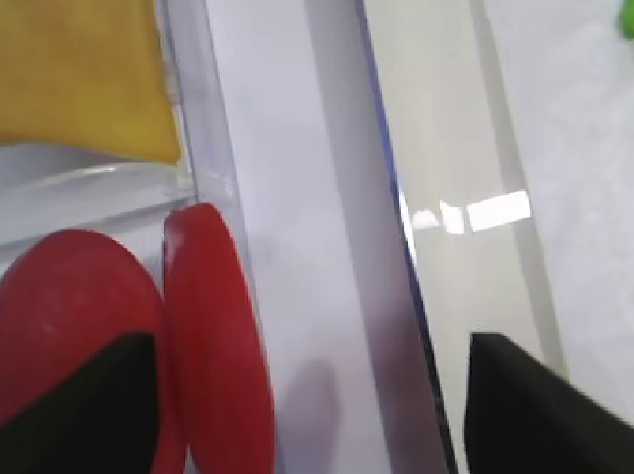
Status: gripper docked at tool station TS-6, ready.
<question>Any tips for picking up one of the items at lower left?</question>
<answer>Grip gently, avoid hitting the clear divider.</answer>
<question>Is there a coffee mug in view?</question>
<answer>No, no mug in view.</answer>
<question>Looking at this photo, what's the depth of pixel (220,100)?</question>
<answer>Approximately 218 mm</answer>
<question>camera to the point at pixel (10,41) distance pls</question>
<answer>Approximately 166 mm</answer>
<question>Depth to pixel (450,281), please.</question>
<answer>Approximately 193 mm</answer>
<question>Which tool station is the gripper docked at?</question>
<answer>The gripper is docked at tool station TS-6.</answer>
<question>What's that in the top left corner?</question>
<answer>A yellow-orange item, partly out of frame.</answer>
